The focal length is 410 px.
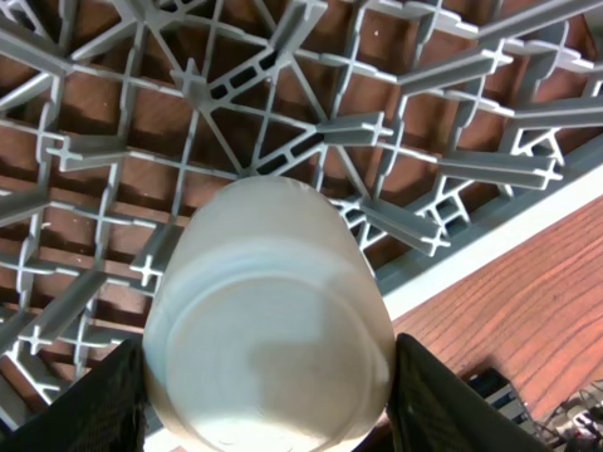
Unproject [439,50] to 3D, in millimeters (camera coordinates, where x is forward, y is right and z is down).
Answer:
(246, 80, -102)

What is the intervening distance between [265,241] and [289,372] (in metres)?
0.029

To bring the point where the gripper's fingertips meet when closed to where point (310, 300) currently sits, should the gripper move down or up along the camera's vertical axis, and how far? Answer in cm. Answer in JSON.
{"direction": "up", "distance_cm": 1.8}

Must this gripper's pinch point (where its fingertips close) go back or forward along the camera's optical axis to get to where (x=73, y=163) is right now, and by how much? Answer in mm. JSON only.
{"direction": "forward", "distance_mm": 48}

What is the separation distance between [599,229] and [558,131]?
78 millimetres

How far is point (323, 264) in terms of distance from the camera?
93 millimetres

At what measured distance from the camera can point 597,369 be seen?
1.062 ft

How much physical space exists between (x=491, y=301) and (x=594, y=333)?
87 millimetres

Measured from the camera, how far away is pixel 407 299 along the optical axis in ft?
0.821

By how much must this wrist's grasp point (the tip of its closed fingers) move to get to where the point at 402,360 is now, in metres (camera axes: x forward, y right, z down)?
(0.000, 0.032, -0.004)

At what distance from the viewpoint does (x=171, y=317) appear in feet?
0.289

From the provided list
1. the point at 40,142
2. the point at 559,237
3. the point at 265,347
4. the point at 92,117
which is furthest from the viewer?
the point at 559,237

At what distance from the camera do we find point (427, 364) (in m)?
0.086

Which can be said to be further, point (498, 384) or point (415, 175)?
point (498, 384)

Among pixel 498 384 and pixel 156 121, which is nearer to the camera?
pixel 156 121

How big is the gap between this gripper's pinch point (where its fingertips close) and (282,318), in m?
0.018

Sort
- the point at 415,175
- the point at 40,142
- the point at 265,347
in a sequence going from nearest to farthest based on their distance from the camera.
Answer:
1. the point at 265,347
2. the point at 40,142
3. the point at 415,175

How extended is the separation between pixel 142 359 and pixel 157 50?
181mm

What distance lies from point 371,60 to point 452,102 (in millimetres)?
57

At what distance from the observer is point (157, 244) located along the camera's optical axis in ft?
0.567

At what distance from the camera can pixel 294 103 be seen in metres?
0.233

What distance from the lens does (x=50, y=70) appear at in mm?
189

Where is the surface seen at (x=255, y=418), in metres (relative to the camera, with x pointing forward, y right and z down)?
(0.082, -0.009, 0.039)

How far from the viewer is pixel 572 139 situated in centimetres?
27.5

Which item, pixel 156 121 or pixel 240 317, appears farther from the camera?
pixel 156 121

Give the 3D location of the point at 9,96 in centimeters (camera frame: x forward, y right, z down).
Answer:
(19.7, -15.2, -6.8)

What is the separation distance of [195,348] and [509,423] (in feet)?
0.189
